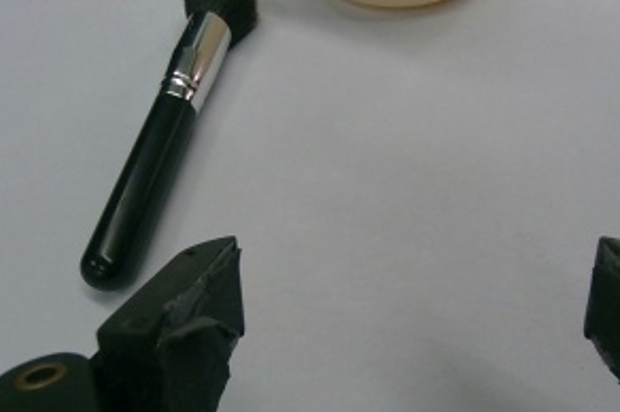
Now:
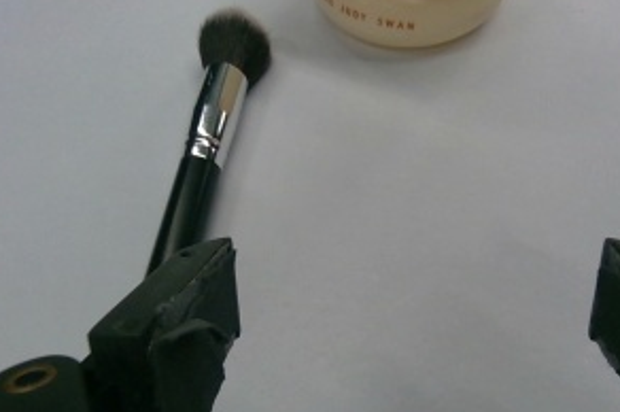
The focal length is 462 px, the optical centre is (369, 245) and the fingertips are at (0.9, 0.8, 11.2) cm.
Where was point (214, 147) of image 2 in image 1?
[191, 89]
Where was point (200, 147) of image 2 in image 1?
[175, 87]
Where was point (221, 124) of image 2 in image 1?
[200, 70]
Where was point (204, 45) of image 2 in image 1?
out of view
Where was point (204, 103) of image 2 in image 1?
[183, 45]
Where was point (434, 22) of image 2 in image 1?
out of view
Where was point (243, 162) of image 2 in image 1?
[220, 111]
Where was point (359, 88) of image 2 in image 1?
[346, 45]
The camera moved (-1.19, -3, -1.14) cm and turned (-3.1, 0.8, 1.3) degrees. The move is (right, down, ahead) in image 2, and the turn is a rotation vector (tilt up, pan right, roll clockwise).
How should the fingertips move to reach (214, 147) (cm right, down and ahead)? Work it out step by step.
Match in image 1: (191, 89)
Lens distortion: small
With the camera's turn undone = (191, 89) rotated by (3.1, -0.8, -1.3) degrees = (176, 64)
Shift in y = 64 - 147 = -83 px
Pixels from centre = 64 - 245 = -181 px
Depth = (focal length * move down - pixels from centre * move ahead) / shift = (462 * (-3) - (-181) * (-1.14)) / (-83) = (-1386 - 206.34) / (-83) = -1592.34 / (-83) = 19.2 cm
Right of the camera = (x - centre x) * depth / focal length = (214 - 369) * 19.2 / 462 = -6.4 cm
Down from the camera = (y - centre y) * depth / focal length = (147 - 245) * 19.2 / 462 = -4.1 cm
From the fingertips = (right, down, depth) - fingertips = (-6.4, -4.1, 19.2) - (0.9, 0.8, 11.2) = (-7.3, -4.9, 8.0) cm
Would the fingertips close on that exact spot? no
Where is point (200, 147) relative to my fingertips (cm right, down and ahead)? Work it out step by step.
Match in image 1: (175, 87)
Lens distortion: small
With the camera's turn undone = (175, 87) rotated by (3.1, -0.8, -1.3) degrees = (159, 62)
Shift in y = 62 - 147 = -85 px
Pixels from centre = 62 - 245 = -183 px
Depth = (focal length * move down - pixels from centre * move ahead) / shift = (462 * (-3) - (-183) * (-1.14)) / (-85) = (-1386 - 208.62) / (-85) = -1594.62 / (-85) = 18.8 cm
Right of the camera = (x - centre x) * depth / focal length = (200 - 369) * 18.8 / 462 = -6.9 cm
Down from the camera = (y - centre y) * depth / focal length = (147 - 245) * 18.8 / 462 = -4.0 cm
From the fingertips = (right, down, depth) - fingertips = (-6.9, -4.0, 18.8) - (0.9, 0.8, 11.2) = (-7.8, -4.8, 7.6) cm
Would the fingertips close on that exact spot? no
